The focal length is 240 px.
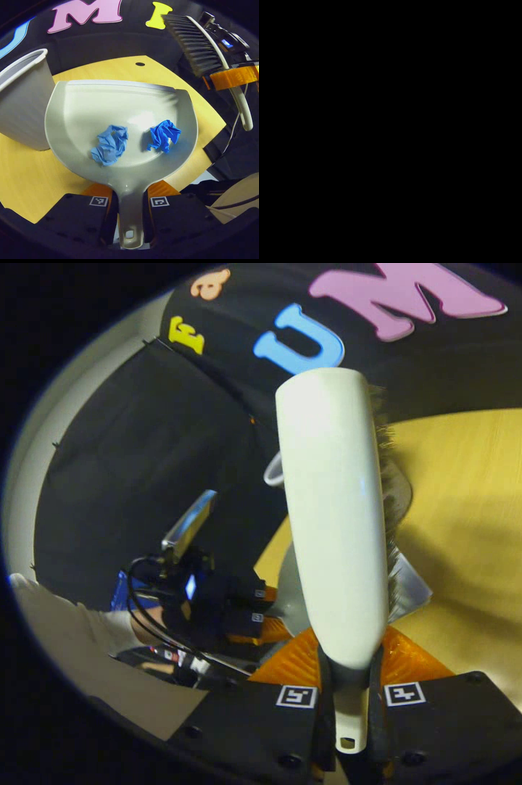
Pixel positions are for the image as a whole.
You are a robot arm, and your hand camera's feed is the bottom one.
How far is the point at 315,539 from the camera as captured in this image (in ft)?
0.260

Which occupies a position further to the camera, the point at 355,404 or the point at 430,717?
the point at 355,404

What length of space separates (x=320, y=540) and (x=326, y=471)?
0.084 ft

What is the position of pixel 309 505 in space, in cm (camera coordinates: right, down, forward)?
(1.6, -0.7, 7.8)

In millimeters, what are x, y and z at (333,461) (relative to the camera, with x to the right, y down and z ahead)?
(22, -23, 72)

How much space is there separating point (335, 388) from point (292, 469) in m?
0.037

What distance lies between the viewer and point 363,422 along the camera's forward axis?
6.9cm

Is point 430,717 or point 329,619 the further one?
point 329,619

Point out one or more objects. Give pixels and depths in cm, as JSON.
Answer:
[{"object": "small broom", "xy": [330, 517], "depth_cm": 7.5}]

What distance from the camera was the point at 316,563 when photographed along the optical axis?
0.081 metres

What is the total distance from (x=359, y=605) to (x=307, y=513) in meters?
0.042

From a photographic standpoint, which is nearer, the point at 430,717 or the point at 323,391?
the point at 430,717

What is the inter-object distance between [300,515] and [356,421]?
4.1 centimetres

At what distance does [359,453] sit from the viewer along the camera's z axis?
2.73 inches

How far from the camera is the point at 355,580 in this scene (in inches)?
2.94

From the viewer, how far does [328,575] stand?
0.078 m

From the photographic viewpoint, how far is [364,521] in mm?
72

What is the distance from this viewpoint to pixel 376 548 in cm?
7.2
